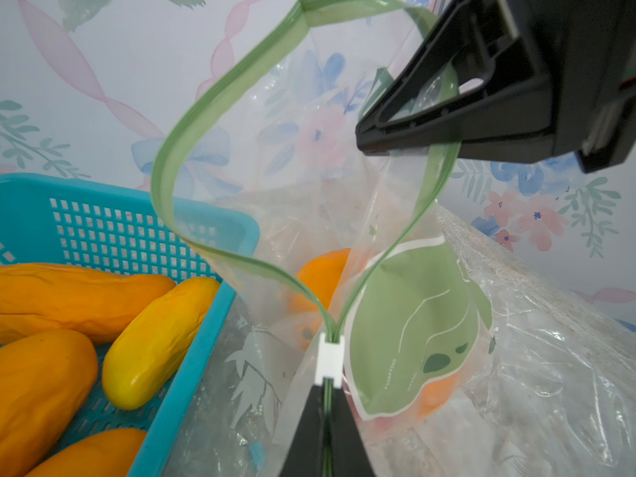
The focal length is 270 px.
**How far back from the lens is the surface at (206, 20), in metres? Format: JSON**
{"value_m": 0.369}

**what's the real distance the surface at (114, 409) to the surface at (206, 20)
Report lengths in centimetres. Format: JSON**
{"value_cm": 43.2}

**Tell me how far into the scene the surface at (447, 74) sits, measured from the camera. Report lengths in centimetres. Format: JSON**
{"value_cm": 12.1}

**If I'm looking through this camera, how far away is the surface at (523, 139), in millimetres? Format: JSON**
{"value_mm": 98}

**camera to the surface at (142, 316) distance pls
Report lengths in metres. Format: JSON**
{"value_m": 0.237}

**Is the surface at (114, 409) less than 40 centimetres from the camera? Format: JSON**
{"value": true}

